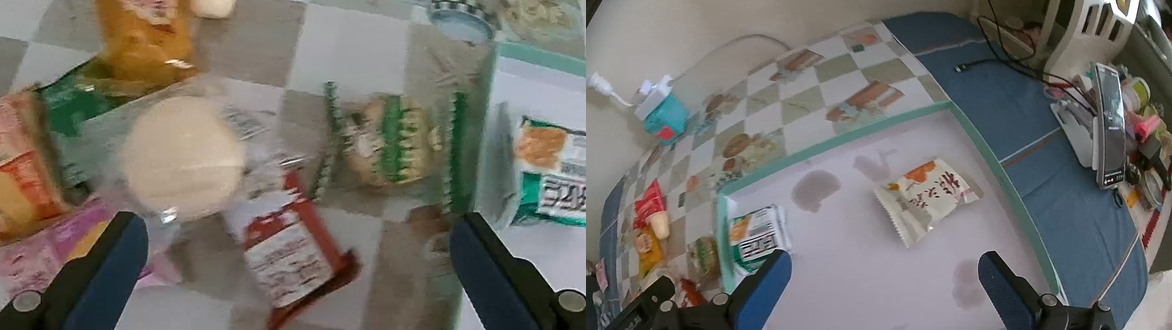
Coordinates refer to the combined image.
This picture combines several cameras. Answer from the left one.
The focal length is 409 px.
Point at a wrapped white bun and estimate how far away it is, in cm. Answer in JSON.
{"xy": [182, 157], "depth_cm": 16.4}
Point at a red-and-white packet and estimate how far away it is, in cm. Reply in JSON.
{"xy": [290, 254], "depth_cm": 17.5}
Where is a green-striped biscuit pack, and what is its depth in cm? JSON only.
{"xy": [391, 149], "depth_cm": 19.4}
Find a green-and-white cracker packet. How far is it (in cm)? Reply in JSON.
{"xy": [556, 173], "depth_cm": 17.4}
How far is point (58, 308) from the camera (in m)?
0.07
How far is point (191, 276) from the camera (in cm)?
19.5
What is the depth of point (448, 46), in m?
0.24
